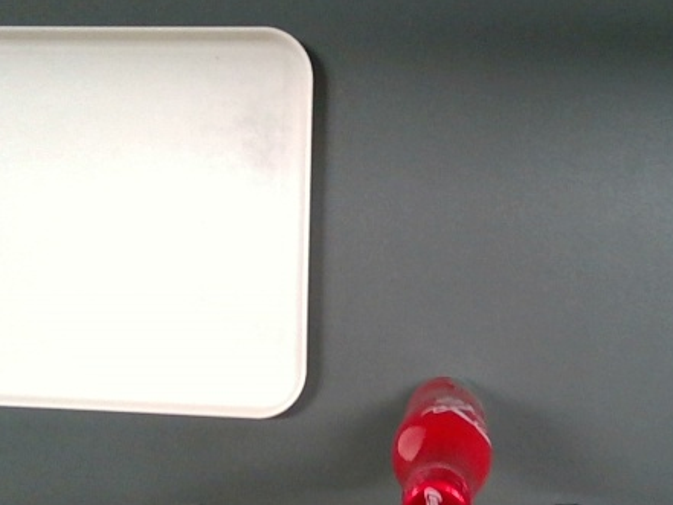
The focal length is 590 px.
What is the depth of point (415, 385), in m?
0.412
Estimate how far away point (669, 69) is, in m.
0.392
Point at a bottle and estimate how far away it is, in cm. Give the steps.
Location: (441, 444)
Opposite edges: (394, 444), (486, 480)
Apparent size = √((486 − 394)² + (480 − 444)²) = 99 px
True size ≈ 4.8 cm
Distance = focal length × true size / apparent size = 590 × 4.8 / 99 = 28.6 cm
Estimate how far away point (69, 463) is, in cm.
42.8
